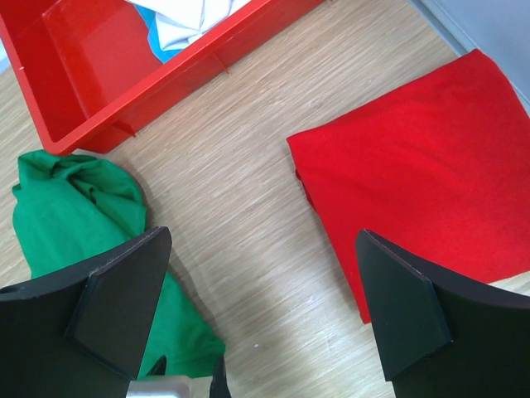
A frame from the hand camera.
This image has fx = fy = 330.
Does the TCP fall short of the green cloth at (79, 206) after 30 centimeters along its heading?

no

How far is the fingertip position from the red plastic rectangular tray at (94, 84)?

421 millimeters

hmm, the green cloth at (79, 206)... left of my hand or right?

left

